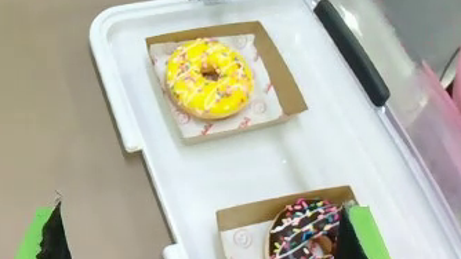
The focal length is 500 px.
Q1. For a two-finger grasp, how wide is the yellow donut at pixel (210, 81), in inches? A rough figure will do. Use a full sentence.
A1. From the image, the width of the yellow donut at pixel (210, 81) is estimated at 4 inches.

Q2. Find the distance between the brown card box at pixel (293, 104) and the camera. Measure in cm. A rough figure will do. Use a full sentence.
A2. The brown card box at pixel (293, 104) appears at a camera distance of 52 centimetres.

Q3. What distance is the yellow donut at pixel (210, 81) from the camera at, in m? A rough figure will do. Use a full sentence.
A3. The camera is separated from the yellow donut at pixel (210, 81) by 0.51 metres.

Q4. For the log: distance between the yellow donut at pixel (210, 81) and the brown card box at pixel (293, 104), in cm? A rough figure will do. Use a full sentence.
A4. The straight-line distance between the yellow donut at pixel (210, 81) and the brown card box at pixel (293, 104) is 9 centimetres.

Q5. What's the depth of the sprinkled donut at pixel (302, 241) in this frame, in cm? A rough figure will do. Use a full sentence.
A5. Measured from the camera, the sprinkled donut at pixel (302, 241) is 41 centimetres away.

